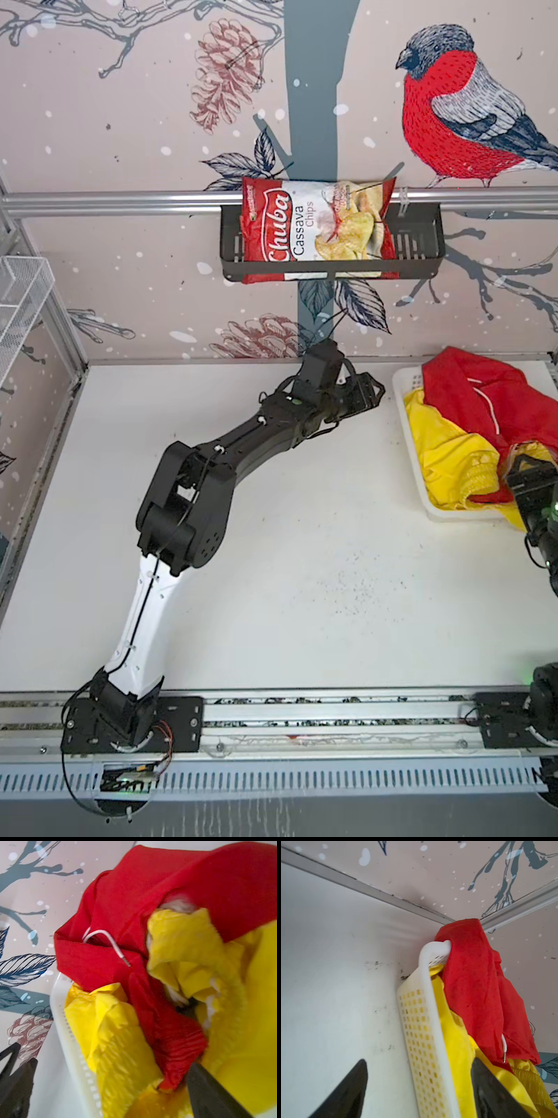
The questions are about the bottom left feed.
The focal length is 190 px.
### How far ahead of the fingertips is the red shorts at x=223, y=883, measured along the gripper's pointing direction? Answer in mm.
100

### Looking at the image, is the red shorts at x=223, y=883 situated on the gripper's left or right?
right

